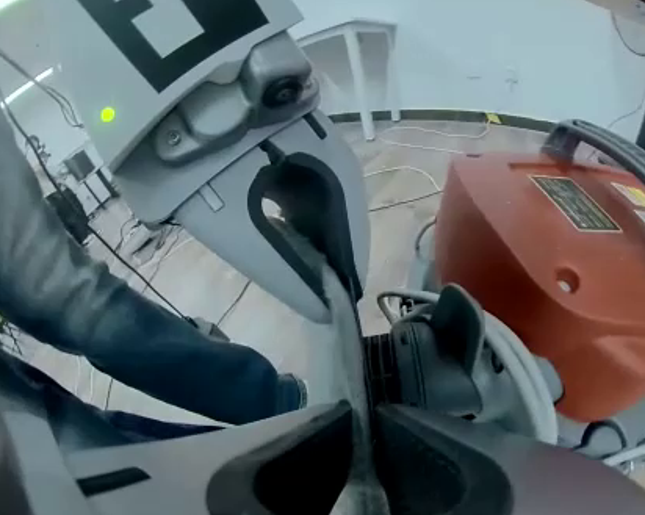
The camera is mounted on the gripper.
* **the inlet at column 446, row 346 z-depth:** 4.0 inches
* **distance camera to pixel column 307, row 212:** 6.0 inches
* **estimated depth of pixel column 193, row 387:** 11.9 inches
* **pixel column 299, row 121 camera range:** 4.6 inches
